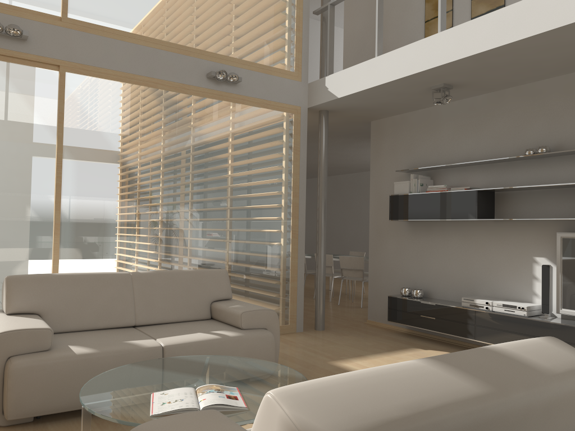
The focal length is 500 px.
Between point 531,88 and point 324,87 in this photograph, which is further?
point 324,87

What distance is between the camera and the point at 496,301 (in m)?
4.84

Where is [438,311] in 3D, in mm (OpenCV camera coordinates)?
(1615, 1028, 5314)

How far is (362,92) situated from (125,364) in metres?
3.62

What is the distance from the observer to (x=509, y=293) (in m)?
4.98

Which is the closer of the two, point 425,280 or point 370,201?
point 425,280

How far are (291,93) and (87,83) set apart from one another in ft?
7.57

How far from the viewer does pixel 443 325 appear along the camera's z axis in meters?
5.26

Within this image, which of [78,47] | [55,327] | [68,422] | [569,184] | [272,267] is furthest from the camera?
[272,267]

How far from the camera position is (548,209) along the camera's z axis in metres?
4.68

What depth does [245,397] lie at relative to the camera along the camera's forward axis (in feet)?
8.12

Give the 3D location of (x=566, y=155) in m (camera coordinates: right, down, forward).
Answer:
(2.55, -0.55, 4.55)

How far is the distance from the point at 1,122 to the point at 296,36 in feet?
11.0

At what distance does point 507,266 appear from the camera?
5.00 metres

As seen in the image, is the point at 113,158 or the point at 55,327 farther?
the point at 113,158

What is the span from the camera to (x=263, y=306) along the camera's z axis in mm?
5655

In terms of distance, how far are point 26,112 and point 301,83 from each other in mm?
3026

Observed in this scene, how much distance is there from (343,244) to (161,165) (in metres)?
8.40

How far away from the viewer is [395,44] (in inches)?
251

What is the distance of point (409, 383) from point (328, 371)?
315 centimetres

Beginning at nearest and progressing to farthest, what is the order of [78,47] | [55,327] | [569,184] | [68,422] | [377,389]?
[377,389] < [68,422] < [55,327] < [569,184] < [78,47]

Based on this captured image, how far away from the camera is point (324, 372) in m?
4.24

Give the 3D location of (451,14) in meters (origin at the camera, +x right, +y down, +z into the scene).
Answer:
(1.87, -2.29, 5.66)
